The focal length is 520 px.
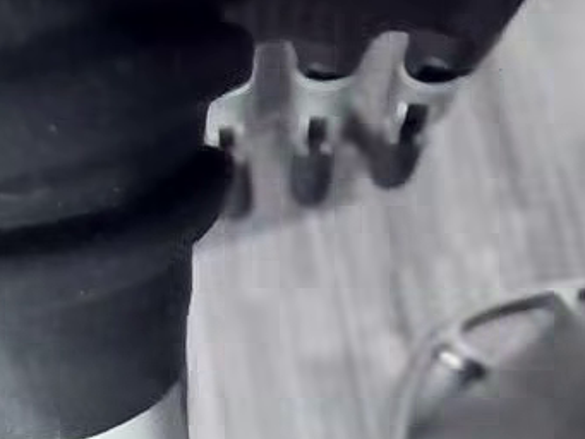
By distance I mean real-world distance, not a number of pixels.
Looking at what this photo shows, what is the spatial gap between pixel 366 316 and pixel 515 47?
14.84 inches

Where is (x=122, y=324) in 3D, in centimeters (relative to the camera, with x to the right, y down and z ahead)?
(-2.2, 1.4, 6.6)

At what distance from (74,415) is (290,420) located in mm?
655

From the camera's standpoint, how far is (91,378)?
0.218ft

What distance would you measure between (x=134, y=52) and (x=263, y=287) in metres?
0.69

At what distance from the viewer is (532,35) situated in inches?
26.59

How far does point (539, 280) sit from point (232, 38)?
2.038 feet

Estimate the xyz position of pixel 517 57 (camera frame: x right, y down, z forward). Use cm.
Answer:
(27.2, -19.4, 67.7)

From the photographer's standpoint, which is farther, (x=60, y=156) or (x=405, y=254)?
(x=405, y=254)

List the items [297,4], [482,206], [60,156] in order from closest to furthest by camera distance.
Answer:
[60,156] → [297,4] → [482,206]

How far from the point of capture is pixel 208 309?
0.76 metres

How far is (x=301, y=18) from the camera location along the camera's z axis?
0.09m

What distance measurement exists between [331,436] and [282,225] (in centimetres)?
29.5

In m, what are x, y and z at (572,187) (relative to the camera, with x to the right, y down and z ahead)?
(0.318, -0.034, 0.621)

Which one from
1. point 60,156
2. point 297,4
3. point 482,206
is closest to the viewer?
point 60,156

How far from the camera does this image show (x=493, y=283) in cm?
62.4

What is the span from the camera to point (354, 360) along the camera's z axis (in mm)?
661

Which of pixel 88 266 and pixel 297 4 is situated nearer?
pixel 88 266

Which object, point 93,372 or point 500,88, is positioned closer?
point 93,372

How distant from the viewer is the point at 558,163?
24.88 inches

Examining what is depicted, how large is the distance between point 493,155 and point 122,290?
65.8 cm

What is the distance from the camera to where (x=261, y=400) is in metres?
0.70

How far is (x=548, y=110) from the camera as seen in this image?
2.133 ft
